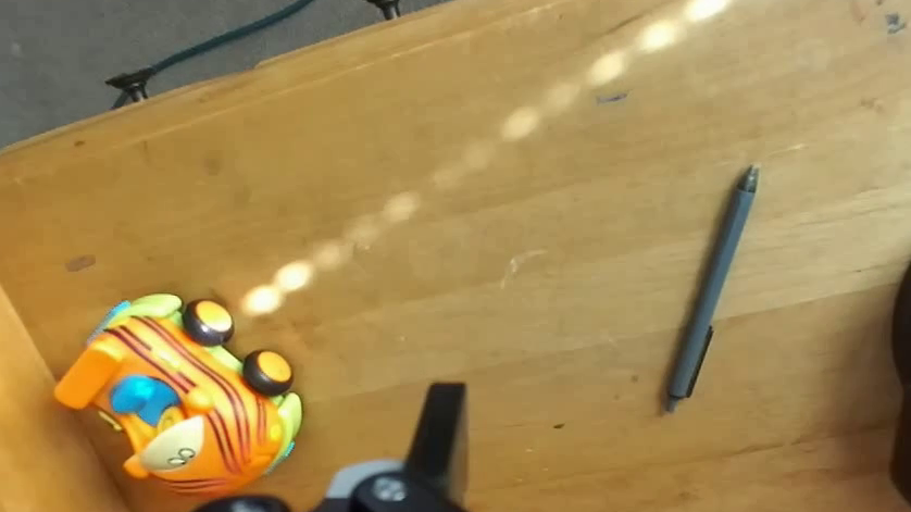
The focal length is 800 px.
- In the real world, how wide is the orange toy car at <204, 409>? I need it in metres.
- Maybe 0.084 metres.
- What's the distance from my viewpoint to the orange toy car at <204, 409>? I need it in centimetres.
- 42.5 centimetres or so.
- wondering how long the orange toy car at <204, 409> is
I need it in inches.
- close to 4.7 inches
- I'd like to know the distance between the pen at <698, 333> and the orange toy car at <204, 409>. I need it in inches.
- Somewhere around 10.5 inches.
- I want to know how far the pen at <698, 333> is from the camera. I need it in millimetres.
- About 427 millimetres from the camera.
